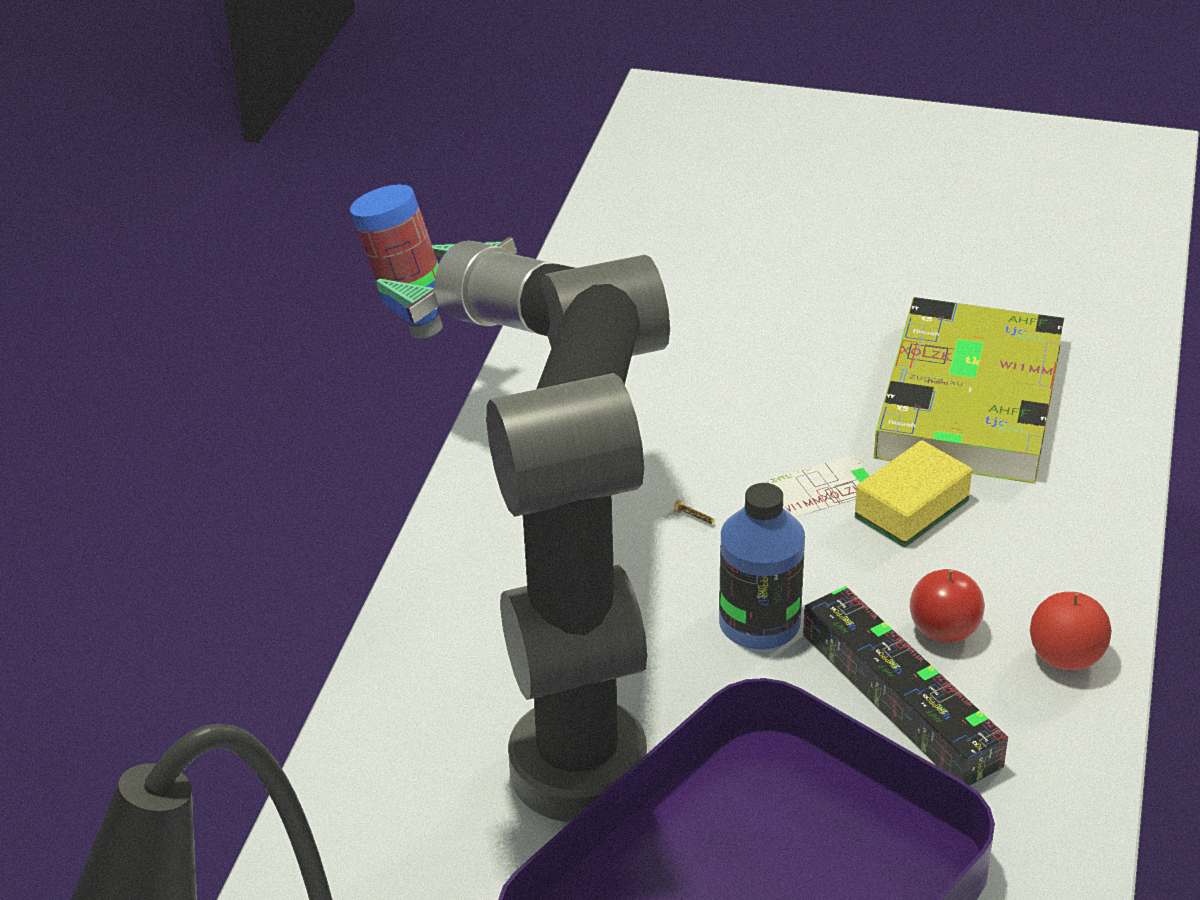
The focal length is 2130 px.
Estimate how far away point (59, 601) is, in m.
3.162
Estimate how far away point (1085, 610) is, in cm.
166.1
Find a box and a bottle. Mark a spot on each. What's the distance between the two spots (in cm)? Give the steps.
Box: at (905, 686), depth ≈ 163.2 cm
Bottle: at (398, 247), depth ≈ 187.9 cm
Gap across the image ≈ 54.7 cm
Depth gap = 187.9 − 163.2 = 24.7 cm
Straight-line distance = √(gap across the image² + depth gap²) = √(54.7² + 24.7²) = 60.0 cm
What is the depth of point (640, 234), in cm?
218.4
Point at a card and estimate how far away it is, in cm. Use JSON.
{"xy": [821, 485], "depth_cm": 187.0}
